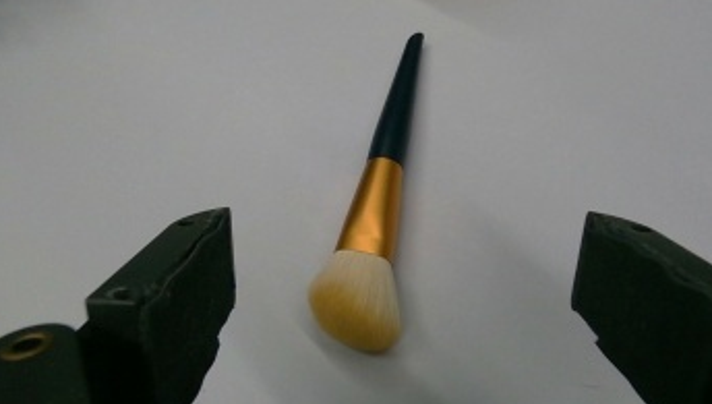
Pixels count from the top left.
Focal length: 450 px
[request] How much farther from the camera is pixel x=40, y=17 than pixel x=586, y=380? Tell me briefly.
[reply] Just about 16.5 centimetres.
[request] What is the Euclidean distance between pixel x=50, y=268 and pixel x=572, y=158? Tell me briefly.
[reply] About 23.4 centimetres apart.
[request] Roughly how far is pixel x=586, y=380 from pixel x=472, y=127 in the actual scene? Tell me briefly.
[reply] Roughly 11.7 centimetres.
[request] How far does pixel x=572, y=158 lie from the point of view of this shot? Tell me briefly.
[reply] Looks like 19.8 centimetres.
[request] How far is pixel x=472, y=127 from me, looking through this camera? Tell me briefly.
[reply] Somewhere near 21.4 centimetres.
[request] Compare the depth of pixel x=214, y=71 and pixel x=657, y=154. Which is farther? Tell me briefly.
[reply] It would be pixel x=214, y=71.
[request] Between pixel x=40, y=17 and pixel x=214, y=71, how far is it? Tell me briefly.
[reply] Just about 16.0 centimetres.
